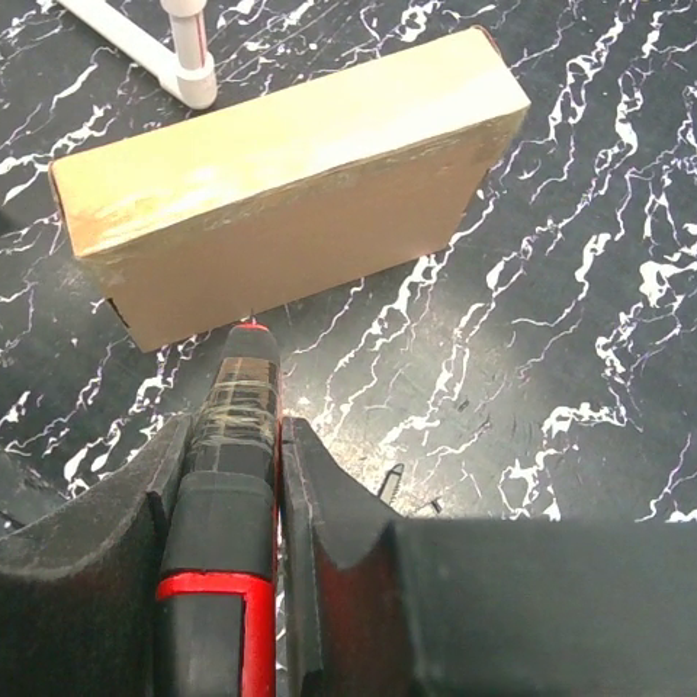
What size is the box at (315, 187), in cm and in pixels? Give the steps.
Actual size ≈ 25.7 cm
Edge pixels: (80, 262), (520, 123)
Size in pixels = √((520 − 80)² + (262 − 123)²) = 461 px
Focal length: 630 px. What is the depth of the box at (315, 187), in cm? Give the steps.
Distance from the camera = focal length × actual size / size in pixels = 630 × 25.7 / 461 = 35.1 cm
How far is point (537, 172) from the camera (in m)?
0.54
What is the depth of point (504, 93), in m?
0.34
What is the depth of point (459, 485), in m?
0.46
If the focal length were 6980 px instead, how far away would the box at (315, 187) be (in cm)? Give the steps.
Distance from the camera = focal length × actual size / size in pixels = 6980 × 25.7 / 461 = 389.1 cm
